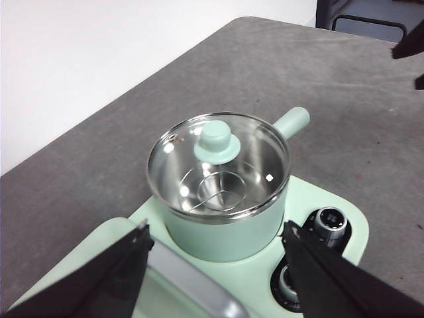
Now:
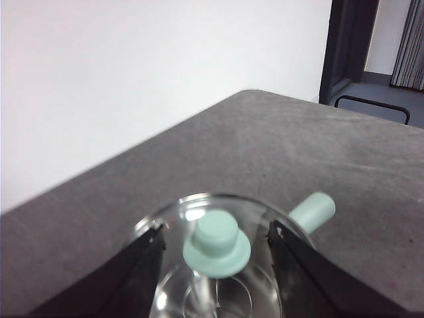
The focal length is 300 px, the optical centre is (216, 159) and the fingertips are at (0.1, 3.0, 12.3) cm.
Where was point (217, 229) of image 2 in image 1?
[215, 131]
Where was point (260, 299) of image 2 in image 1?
[250, 184]
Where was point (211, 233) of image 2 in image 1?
[211, 134]
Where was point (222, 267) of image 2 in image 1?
[220, 157]
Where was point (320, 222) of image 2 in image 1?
[298, 129]
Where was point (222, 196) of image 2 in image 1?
[220, 114]
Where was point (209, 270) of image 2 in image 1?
[212, 160]
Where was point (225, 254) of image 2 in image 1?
[222, 149]
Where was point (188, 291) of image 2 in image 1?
[200, 184]
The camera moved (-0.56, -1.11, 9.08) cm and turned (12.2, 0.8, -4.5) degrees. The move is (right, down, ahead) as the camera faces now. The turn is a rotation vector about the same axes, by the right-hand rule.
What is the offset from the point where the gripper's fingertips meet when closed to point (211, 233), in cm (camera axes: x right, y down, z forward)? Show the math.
Same point in image 1: (211, 134)
Lens distortion: small
With the camera's turn undone = (211, 134) rotated by (-12.2, -0.8, 4.5) degrees = (206, 198)
Disparity in y = 198 - 233 = -35 px
Pixels from centre = 198 - 159 = 39 px
Depth = (focal length · move down - pixels from centre · move ahead) / disparity = (300 · (-1.11) - 39 · 9.08) / (-35) = (-333 - 354.12) / (-35) = -687.12 / (-35) = 19.6 cm
Right of the camera = (x - centre x) · depth / focal length = (211 - 216) · 19.6 / 300 = -0.3 cm
Down from the camera = (y - centre y) · depth / focal length = (233 - 159) · 19.6 / 300 = 4.8 cm
Offset = (right, down, depth) - fingertips = (-0.3, 4.8, 19.6) - (0.1, 3.0, 12.3) = (-0.4, 1.8, 7.3) cm
Between the fingers? no
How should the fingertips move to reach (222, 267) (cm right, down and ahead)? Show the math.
Same point in image 1: (220, 157)
Lens distortion: small
With the camera's turn undone = (220, 157) rotated by (-12.2, -0.8, 4.5) degrees = (213, 222)
Disparity in y = 222 - 267 = -45 px
Pixels from centre = 222 - 159 = 63 px
Depth = (focal length · move down - pixels from centre · move ahead) / disparity = (300 · (-1.11) - 63 · 9.08) / (-45) = (-333 - 572.04) / (-45) = -905.04 / (-45) = 20.1 cm
Right of the camera = (x - centre x) · depth / focal length = (222 - 216) · 20.1 / 300 = 0.4 cm
Down from the camera = (y - centre y) · depth / focal length = (267 - 159) · 20.1 / 300 = 7.2 cm
Offset = (right, down, depth) - fingertips = (0.4, 7.2, 20.1) - (0.1, 3.0, 12.3) = (0.3, 4.2, 7.8) cm
Between the fingers? no
